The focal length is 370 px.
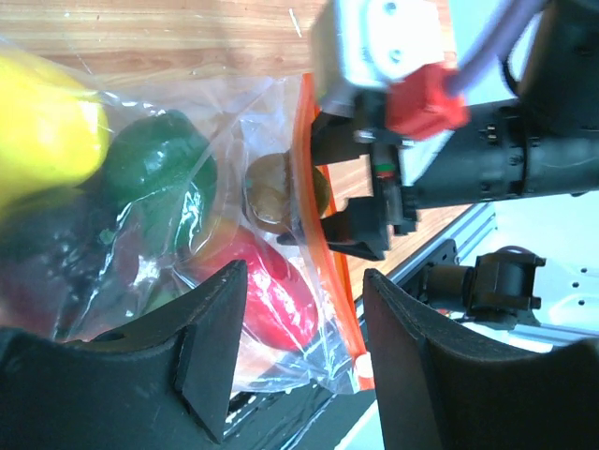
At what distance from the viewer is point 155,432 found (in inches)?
2.64

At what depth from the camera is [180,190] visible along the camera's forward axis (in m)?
0.22

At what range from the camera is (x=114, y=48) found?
241 millimetres

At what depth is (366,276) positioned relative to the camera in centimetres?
13.6

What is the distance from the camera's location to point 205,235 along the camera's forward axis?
9.19 inches

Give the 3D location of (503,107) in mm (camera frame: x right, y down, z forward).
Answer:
(102, -62, 186)

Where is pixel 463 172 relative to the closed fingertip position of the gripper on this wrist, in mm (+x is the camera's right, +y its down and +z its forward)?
(83, -48, 39)

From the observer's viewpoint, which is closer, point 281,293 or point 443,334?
point 443,334

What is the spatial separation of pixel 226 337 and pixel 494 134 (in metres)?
0.16

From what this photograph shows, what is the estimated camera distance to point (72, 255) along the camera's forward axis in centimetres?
18.0

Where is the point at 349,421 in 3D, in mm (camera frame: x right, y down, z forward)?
(49, 213, 402)

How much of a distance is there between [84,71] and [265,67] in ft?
0.50

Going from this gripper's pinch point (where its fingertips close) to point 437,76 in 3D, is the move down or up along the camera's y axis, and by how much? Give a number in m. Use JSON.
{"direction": "up", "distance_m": 0.064}

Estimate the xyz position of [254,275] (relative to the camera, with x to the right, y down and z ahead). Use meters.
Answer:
(-0.034, 0.031, 0.241)

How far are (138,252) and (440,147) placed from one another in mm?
172

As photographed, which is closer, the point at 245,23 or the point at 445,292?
the point at 245,23

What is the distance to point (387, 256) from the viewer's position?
46.0cm

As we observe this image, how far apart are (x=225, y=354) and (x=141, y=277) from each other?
116 mm

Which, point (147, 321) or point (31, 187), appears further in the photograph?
point (31, 187)

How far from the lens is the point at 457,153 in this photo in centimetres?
18.6

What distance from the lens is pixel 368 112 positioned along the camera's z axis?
0.413ft

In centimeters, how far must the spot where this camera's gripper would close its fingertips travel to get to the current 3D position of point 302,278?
11.4

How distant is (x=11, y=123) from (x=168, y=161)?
0.252 ft

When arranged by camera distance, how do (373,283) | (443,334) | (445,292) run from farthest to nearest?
(445,292) > (373,283) > (443,334)

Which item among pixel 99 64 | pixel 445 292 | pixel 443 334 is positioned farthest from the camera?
pixel 445 292

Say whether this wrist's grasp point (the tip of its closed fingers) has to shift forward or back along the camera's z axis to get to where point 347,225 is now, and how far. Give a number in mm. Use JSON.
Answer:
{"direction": "forward", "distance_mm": 28}

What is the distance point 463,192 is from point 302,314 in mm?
134
